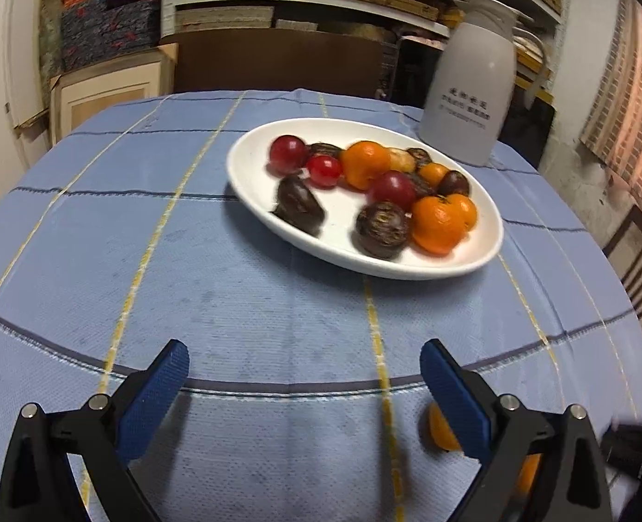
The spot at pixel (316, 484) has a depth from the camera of 10.3 cm.
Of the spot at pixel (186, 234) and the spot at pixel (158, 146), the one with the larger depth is the spot at pixel (158, 146).
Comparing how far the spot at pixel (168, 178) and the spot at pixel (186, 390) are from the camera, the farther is the spot at pixel (168, 178).
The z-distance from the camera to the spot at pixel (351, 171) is 24.2 cm.
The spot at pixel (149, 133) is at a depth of 32.6 cm.
